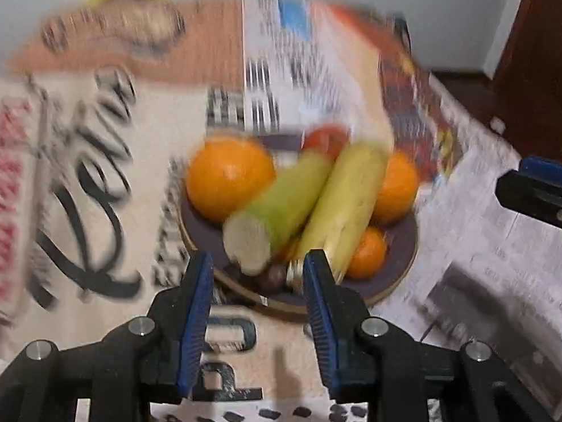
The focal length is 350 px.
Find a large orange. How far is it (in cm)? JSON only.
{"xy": [229, 170], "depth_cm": 23.7}
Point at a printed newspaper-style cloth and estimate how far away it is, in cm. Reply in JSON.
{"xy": [24, 221], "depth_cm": 23.6}
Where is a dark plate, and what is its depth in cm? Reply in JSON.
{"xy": [201, 234], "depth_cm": 23.7}
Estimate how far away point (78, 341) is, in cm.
18.2
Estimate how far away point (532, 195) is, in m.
0.120
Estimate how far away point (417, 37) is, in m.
1.606
